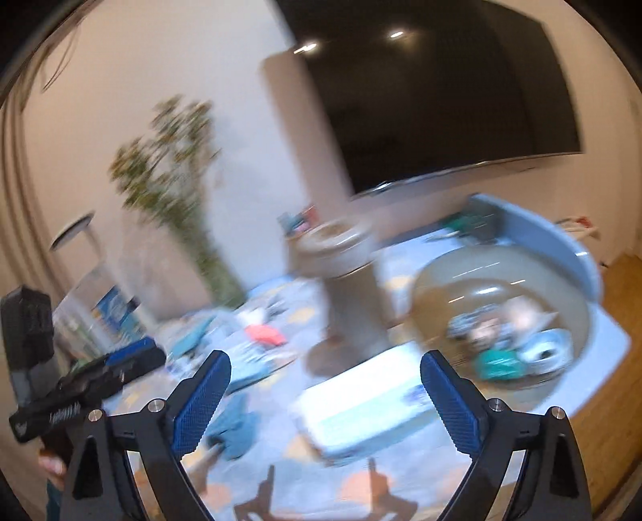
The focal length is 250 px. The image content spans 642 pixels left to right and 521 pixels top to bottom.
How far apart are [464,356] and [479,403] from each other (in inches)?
9.33

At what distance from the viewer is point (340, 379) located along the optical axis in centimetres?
26.0

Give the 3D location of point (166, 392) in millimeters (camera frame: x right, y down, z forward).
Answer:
(-327, 226, 405)

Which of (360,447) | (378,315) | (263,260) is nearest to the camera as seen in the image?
(360,447)

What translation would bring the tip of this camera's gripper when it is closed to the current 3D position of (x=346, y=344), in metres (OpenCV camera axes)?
(0.026, 0.035, 0.159)

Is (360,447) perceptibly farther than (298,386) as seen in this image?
No

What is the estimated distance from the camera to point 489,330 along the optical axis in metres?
0.254

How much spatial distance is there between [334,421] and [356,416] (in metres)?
0.022

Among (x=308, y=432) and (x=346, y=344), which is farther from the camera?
(x=346, y=344)

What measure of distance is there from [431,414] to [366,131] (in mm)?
489

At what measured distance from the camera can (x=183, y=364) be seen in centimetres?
39.6

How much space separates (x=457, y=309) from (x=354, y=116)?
15.90 inches

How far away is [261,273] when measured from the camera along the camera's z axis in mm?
664

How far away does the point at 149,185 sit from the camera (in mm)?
415

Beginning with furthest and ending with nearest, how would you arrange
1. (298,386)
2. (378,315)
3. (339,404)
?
(298,386) → (378,315) → (339,404)

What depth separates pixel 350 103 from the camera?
0.392 metres

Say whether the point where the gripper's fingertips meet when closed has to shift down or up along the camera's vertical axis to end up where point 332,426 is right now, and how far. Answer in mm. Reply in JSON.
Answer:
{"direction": "down", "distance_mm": 100}

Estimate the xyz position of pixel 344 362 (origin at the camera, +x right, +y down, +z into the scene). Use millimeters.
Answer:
(31, 114, 343)

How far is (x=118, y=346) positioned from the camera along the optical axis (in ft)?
1.813

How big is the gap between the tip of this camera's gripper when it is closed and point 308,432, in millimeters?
140

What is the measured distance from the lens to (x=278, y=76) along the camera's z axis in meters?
0.415

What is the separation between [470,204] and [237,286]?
0.642m

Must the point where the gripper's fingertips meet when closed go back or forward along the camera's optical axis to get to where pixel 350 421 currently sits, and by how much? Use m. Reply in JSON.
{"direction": "forward", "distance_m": 0.080}

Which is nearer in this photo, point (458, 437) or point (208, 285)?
point (458, 437)

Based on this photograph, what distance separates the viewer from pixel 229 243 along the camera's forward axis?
2.007ft

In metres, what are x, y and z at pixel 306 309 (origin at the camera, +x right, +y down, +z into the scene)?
(-0.033, 0.050, 0.487)

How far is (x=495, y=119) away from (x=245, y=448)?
0.832m
